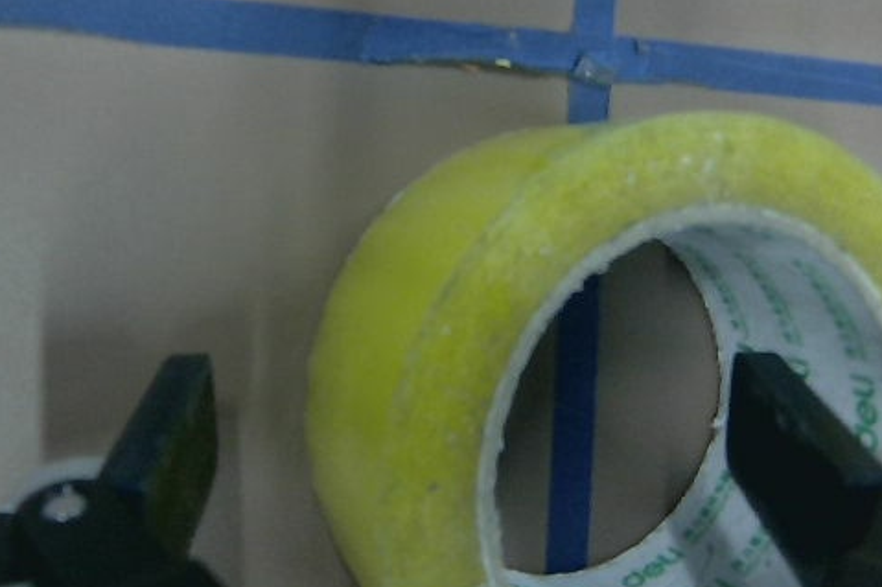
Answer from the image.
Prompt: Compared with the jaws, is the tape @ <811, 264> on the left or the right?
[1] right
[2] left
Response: 1

